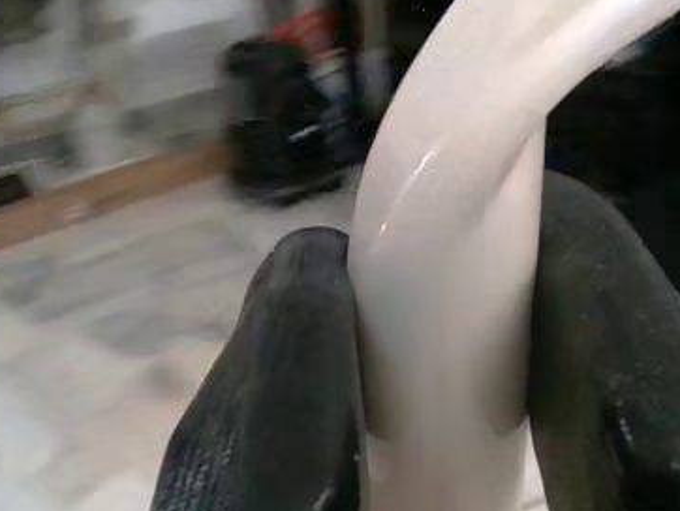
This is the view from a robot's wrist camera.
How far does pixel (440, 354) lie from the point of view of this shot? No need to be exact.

8 cm

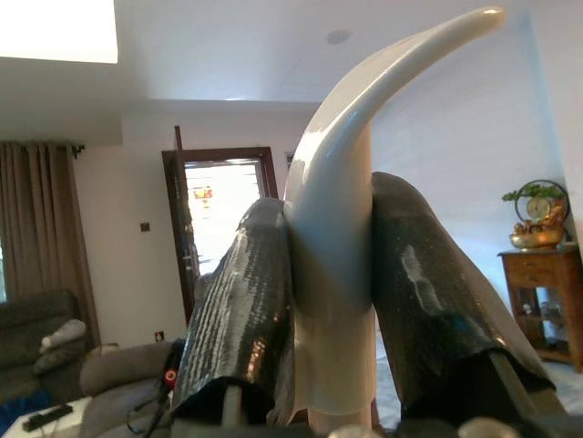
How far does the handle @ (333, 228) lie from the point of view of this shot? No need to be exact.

8 cm

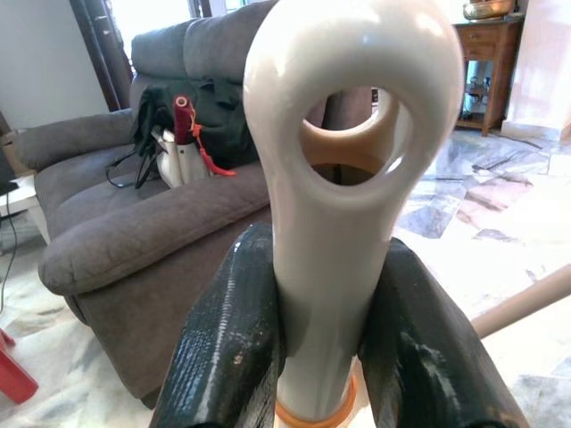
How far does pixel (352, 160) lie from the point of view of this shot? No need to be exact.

6 cm

